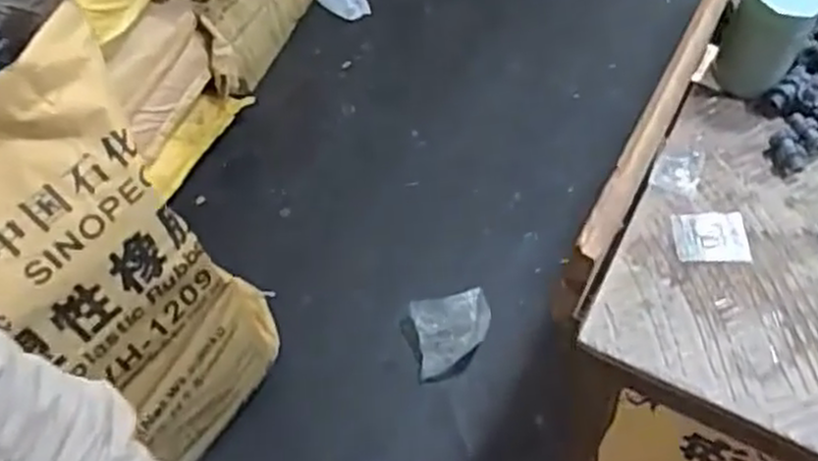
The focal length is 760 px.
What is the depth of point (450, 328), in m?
1.344
